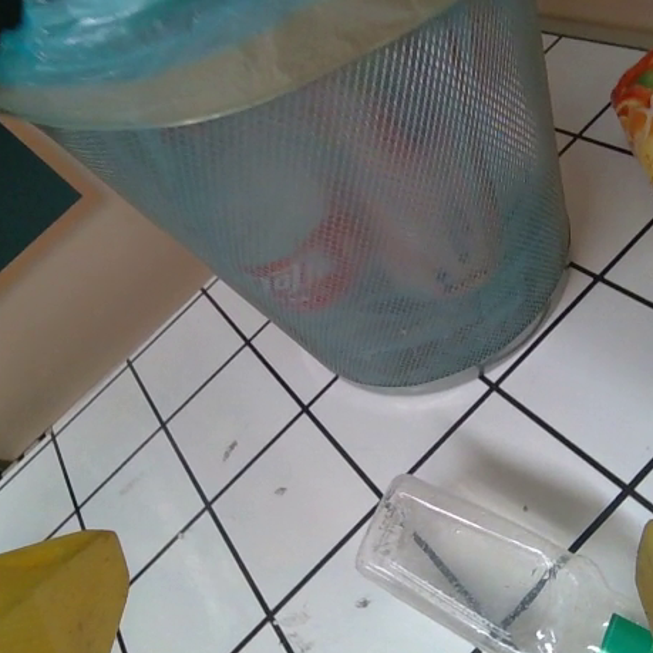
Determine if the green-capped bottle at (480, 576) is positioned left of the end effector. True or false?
false
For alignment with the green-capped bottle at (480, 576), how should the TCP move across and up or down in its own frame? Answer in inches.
2.4 to the right, then 6.9 down
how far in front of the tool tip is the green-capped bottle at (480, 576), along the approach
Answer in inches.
5.9
